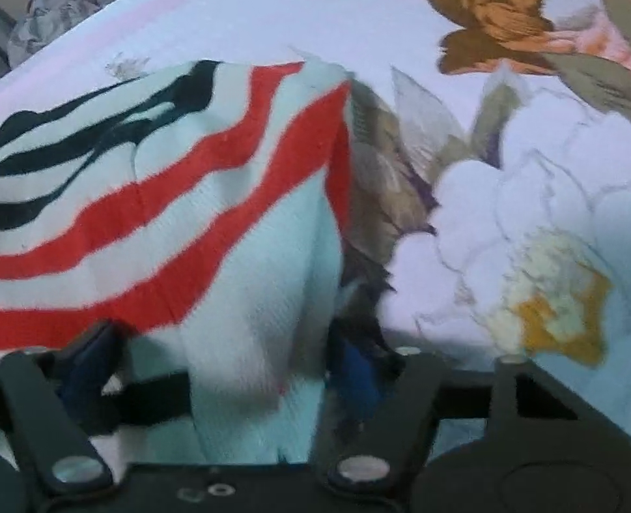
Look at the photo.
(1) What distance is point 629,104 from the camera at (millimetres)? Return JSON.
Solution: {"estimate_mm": 146}
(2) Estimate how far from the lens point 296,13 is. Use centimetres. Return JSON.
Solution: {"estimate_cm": 25.2}
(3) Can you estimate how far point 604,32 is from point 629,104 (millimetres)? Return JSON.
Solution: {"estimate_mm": 41}
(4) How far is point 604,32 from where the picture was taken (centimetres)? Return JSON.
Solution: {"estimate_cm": 16.2}
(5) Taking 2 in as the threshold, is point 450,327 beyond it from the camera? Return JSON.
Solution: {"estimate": true}
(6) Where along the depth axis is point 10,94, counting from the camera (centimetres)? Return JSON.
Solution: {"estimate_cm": 39.5}
